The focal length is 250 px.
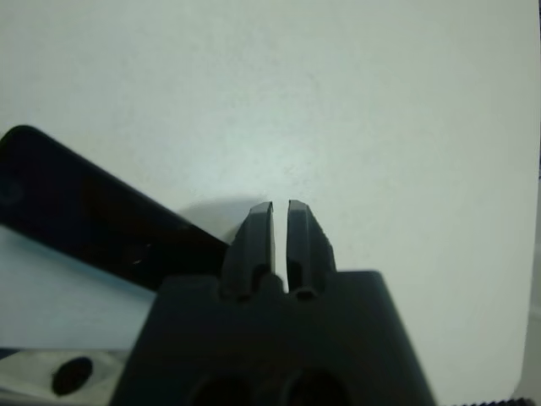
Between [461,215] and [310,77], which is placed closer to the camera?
[310,77]

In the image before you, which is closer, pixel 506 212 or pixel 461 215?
pixel 461 215

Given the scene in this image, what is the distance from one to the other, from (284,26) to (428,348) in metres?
0.289

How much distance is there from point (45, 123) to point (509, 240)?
1.486ft

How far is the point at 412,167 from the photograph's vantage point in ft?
0.606

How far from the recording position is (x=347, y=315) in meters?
0.053

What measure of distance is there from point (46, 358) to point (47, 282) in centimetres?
2.8

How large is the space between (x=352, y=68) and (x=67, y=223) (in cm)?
15.3

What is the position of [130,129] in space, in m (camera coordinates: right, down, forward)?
(-0.054, -0.032, 0.091)

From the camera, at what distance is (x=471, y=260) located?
10.45 inches

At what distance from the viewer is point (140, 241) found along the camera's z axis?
95mm

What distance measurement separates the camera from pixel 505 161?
10.97 inches

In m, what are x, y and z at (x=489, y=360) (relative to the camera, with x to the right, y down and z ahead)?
(0.310, 0.211, 0.360)

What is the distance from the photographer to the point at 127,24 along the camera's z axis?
8.5cm

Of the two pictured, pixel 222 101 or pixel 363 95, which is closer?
pixel 222 101

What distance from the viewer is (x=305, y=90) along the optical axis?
12.7 cm

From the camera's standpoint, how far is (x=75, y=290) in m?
0.089

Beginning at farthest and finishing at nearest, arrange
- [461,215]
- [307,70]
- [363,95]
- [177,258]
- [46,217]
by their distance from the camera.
[461,215]
[363,95]
[307,70]
[177,258]
[46,217]

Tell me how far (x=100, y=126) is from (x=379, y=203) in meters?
0.158

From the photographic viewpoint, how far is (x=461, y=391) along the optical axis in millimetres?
315

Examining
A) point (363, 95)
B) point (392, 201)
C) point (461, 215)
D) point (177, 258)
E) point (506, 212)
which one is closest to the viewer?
point (177, 258)

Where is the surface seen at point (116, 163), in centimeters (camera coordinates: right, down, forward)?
(-5.9, -1.9, 9.0)

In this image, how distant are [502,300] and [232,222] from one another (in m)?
0.423
